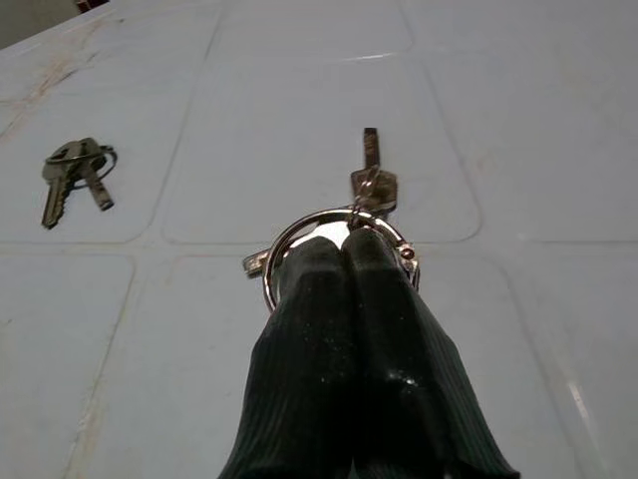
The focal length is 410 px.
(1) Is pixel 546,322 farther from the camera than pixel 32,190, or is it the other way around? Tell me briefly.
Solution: Pixel 32,190 is deeper.
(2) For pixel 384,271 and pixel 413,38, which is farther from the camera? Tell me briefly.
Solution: Pixel 413,38 is further away.
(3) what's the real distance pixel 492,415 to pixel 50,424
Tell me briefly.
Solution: Just about 10.5 centimetres.
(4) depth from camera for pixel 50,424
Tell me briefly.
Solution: About 10.1 centimetres from the camera.
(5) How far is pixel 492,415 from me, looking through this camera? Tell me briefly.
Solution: Pixel 492,415 sits about 8.4 centimetres away.
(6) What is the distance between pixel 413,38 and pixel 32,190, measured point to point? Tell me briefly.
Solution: About 18.7 centimetres apart.
